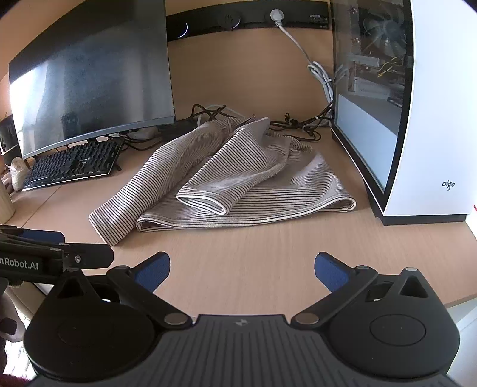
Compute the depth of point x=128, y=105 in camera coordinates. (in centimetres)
roughly 41.5 cm
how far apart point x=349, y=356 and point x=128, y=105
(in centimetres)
roughly 52.9 cm
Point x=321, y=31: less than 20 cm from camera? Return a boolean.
false
